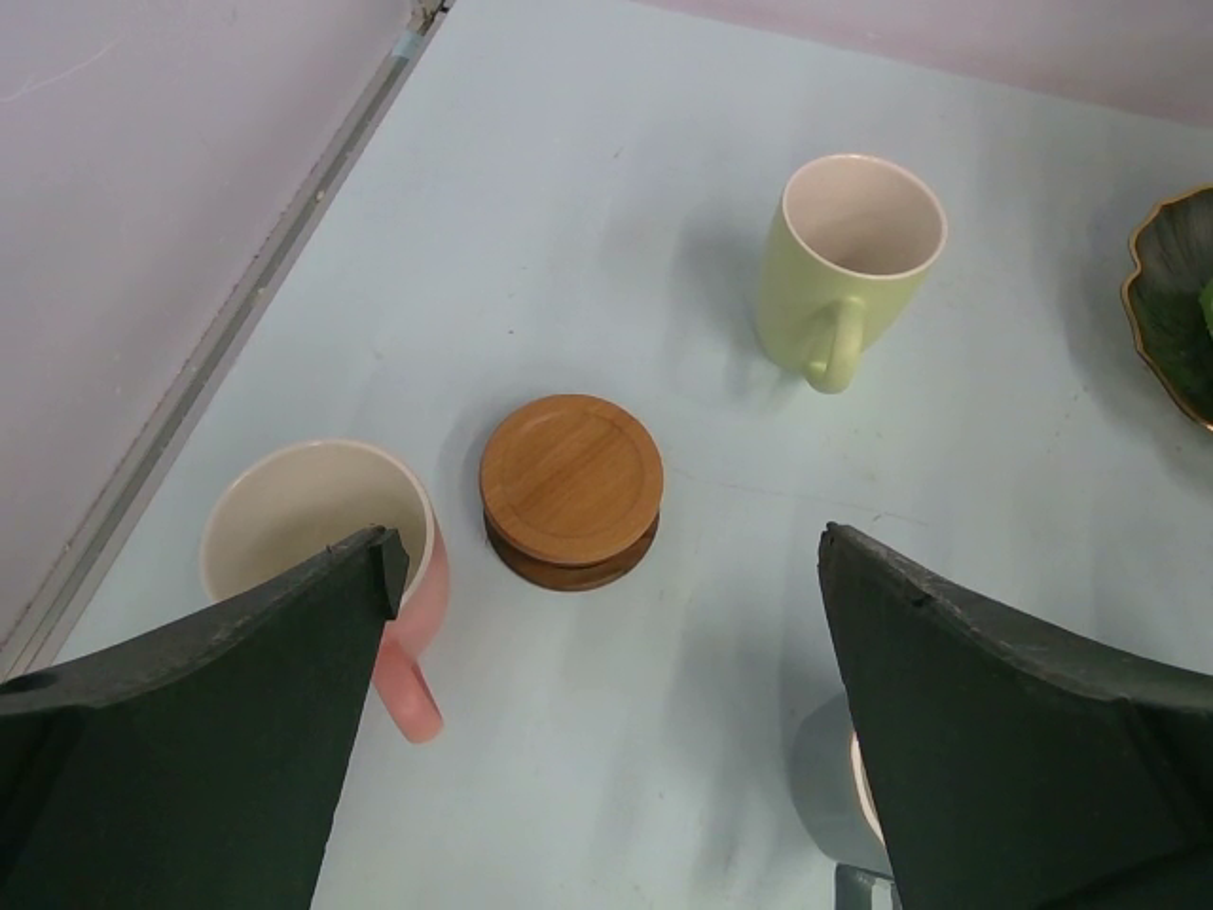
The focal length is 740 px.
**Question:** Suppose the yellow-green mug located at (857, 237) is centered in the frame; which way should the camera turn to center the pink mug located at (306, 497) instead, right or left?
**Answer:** left

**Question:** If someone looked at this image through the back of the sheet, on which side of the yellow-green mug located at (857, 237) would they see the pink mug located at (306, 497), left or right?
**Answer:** right

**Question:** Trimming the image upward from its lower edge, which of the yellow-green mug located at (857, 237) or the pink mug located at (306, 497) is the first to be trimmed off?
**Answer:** the pink mug

